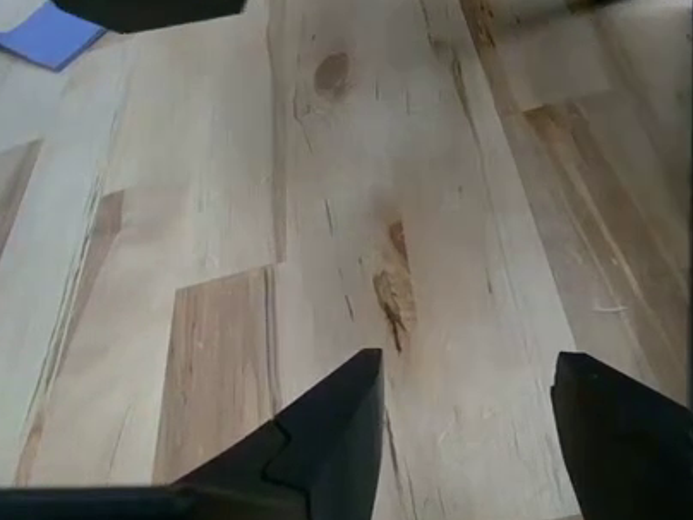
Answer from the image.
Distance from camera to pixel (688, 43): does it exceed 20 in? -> no
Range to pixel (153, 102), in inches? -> 11.7
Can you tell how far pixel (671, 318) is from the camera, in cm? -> 14.7
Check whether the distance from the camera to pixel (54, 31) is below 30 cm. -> no
